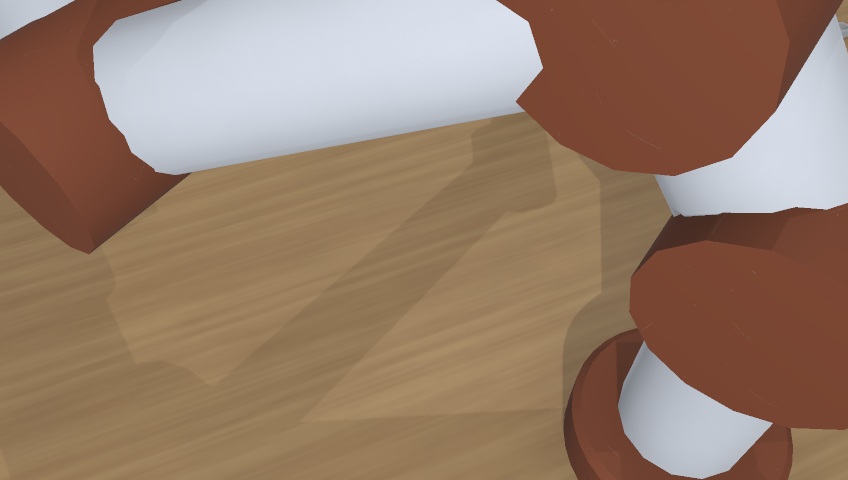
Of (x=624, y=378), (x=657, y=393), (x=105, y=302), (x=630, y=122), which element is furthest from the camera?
(x=105, y=302)

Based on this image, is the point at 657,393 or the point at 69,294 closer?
the point at 657,393

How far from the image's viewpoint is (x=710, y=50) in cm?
17.0

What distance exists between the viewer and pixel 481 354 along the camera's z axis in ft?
1.38

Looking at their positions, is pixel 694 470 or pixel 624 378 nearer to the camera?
pixel 694 470

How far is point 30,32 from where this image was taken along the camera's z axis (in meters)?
0.26

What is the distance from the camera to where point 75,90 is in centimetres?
25.4

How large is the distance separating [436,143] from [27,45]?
310mm

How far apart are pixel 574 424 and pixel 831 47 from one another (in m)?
0.22

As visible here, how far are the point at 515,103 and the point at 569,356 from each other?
234 millimetres

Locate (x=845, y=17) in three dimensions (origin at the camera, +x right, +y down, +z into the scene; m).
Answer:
(0.370, -0.195, 0.626)

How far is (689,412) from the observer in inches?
11.74

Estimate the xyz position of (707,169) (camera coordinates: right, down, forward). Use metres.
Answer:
(0.084, -0.021, 0.211)

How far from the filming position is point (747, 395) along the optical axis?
0.809 ft

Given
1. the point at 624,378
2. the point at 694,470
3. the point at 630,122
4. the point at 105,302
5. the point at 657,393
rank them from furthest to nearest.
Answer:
1. the point at 105,302
2. the point at 624,378
3. the point at 694,470
4. the point at 657,393
5. the point at 630,122

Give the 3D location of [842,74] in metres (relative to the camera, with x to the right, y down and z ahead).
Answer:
(0.118, -0.046, 0.200)

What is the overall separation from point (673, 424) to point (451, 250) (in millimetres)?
195

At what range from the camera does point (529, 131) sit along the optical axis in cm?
53.6

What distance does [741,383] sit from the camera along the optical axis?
0.801ft

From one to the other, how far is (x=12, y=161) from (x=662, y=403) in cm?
28.0

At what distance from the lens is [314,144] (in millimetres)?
256

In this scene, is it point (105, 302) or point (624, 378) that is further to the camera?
point (105, 302)

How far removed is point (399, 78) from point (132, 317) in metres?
0.29
